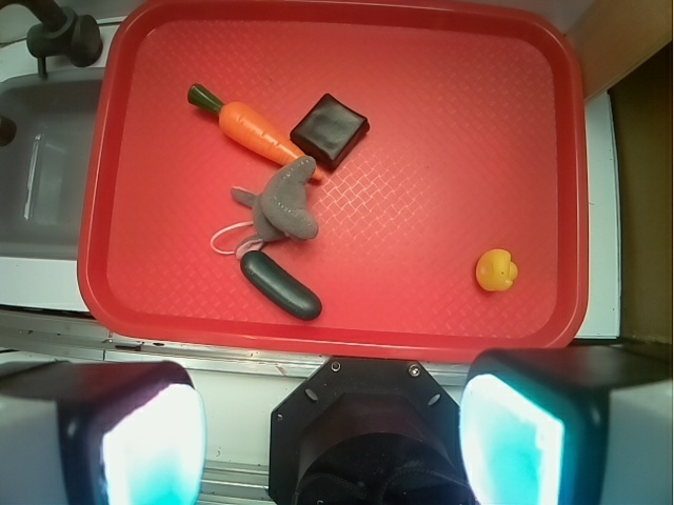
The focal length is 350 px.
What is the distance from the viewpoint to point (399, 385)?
258 millimetres

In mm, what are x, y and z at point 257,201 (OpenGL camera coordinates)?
(-48, 43, -264)

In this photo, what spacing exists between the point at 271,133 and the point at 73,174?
19.0 cm

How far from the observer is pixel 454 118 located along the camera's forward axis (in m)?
0.286

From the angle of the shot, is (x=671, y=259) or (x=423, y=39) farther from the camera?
(x=423, y=39)

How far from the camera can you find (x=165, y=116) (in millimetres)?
298

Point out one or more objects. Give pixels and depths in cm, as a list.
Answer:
- gray animal (283, 202): 23.8 cm

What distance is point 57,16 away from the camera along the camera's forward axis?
0.871ft

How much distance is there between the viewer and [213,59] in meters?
0.299

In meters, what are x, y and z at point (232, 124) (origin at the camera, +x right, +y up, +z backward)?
(-0.068, 0.103, -0.267)

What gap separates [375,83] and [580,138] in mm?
176

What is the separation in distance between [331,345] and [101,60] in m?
0.335

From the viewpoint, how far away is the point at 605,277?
27.5 centimetres

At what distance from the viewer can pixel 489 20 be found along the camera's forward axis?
28.1 centimetres

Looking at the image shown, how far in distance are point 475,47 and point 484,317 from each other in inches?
9.09

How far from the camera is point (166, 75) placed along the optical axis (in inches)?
11.82

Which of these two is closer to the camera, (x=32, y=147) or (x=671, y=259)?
(x=671, y=259)
